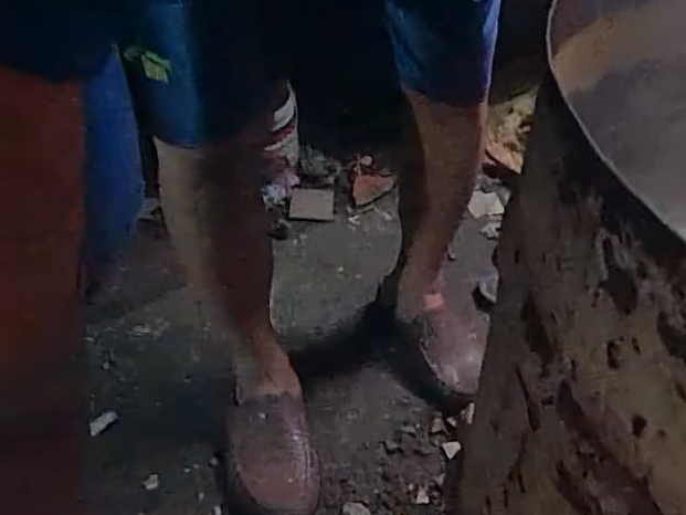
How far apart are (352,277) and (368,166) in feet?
0.893

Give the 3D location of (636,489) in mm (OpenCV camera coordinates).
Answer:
(102, 80, 221)

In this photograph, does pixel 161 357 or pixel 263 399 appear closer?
pixel 263 399

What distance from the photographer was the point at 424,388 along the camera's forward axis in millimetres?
933

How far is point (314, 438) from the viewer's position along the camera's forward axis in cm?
83.7

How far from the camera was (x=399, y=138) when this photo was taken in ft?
4.558

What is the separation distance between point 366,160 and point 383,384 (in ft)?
1.895

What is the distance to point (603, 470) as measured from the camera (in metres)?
0.237

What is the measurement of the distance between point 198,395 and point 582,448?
2.597 ft

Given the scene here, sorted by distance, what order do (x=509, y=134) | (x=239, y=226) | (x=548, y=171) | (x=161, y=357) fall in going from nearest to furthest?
(x=548, y=171) < (x=239, y=226) < (x=161, y=357) < (x=509, y=134)

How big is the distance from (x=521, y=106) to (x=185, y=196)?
1011 millimetres

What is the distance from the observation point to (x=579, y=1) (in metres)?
1.455

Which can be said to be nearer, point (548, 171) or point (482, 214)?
point (548, 171)

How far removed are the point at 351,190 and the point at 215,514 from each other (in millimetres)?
737

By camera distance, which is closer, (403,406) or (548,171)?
(548,171)

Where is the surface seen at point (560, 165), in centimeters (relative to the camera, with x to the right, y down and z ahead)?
(8.6, -3.6, 25.1)

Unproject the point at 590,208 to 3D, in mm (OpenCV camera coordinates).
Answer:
(86, -17, 221)

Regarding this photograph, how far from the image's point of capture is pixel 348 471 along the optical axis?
83.7 centimetres

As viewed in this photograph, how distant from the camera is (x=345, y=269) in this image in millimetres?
1233

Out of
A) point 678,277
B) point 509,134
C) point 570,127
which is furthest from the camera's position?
point 509,134

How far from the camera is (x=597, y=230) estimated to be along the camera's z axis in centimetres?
21.7

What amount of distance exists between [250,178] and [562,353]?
0.529 metres

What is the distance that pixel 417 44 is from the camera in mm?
707
